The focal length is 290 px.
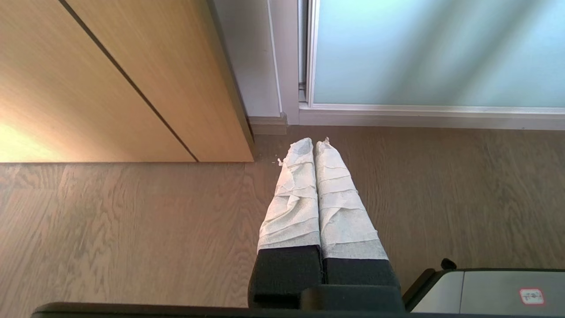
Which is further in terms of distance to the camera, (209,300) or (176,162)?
(176,162)

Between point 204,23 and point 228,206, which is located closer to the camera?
point 204,23

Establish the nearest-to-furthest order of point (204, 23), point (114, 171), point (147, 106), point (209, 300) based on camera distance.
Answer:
point (204, 23) < point (147, 106) < point (209, 300) < point (114, 171)

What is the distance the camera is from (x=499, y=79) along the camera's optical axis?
2.117 feet

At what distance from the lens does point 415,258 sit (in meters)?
0.680

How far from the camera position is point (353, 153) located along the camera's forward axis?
0.793 meters

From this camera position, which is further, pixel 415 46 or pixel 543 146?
pixel 543 146

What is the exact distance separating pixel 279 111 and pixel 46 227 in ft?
2.205

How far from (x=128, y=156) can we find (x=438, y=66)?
77.1cm

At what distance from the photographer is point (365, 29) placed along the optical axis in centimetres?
54.4

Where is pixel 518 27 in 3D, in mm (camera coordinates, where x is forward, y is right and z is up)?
(519, 428, 245)

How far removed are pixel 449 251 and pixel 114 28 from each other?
2.582 ft

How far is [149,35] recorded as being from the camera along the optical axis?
377mm

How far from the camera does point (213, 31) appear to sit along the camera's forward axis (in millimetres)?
403

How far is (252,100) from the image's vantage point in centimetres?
69.3

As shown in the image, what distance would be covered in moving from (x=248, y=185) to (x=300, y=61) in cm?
33.6

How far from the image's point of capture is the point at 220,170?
0.782 meters

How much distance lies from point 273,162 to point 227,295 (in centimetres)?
34.7

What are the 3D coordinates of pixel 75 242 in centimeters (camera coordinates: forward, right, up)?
(72.4, -51.9, -20.0)

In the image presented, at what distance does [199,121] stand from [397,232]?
1.735 feet

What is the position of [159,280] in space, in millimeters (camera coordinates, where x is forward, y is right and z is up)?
(674, -286, -276)

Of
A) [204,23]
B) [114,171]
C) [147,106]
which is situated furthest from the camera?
[114,171]

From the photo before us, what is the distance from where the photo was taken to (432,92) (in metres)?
0.702
